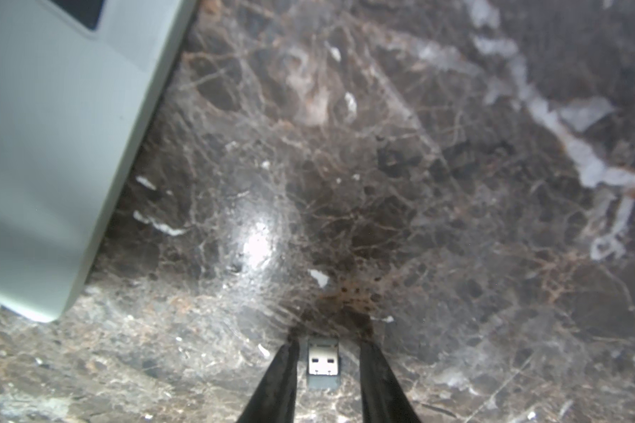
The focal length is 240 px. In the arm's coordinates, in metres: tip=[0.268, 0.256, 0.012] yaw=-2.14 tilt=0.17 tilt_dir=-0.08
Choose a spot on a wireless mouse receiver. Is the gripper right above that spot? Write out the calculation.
Wireless mouse receiver: pixel (322, 363)
Going straight down, the gripper lands at: (326, 353)
Offset right in the picture ≈ -0.002 m
Offset up in the picture ≈ -0.005 m
Picture right, in the arm's axes = (cos(yaw), sin(yaw)) = (cos(-2.14), sin(-2.14)) = (-0.539, -0.842)
Picture up, in the arm's axes = (-sin(yaw), cos(yaw)) = (0.842, -0.539)
Move = offset right · picture right + offset up · picture up = -0.002 · (-0.539, -0.842) + (-0.005) · (0.842, -0.539) = (-0.003, 0.004) m
Target = tip + move = (0.268, 0.256) + (-0.003, 0.004) = (0.265, 0.260) m
Distance to move = √((-0.003)² + 0.004²) = 0.005 m
Lined up (within 0.02 m)? 0.005 < 0.02, so yes
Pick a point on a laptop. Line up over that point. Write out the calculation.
Laptop: pixel (63, 146)
Going straight down, the gripper lands at: (326, 353)
Offset right in the picture ≈ -0.074 m
Offset up in the picture ≈ 0.075 m
Picture right, in the arm's axes = (cos(yaw), sin(yaw)) = (cos(-2.14), sin(-2.14)) = (-0.539, -0.842)
Picture up, in the arm's axes = (-sin(yaw), cos(yaw)) = (0.842, -0.539)
Move = offset right · picture right + offset up · picture up = -0.074 · (-0.539, -0.842) + 0.075 · (0.842, -0.539) = (0.103, 0.022) m
Target = tip + move = (0.268, 0.256) + (0.103, 0.022) = (0.371, 0.278) m
Distance to move = √(0.103² + 0.022²) = 0.105 m
Lined up already (within 0.02 m)? 0.105 ≥ 0.02, so no
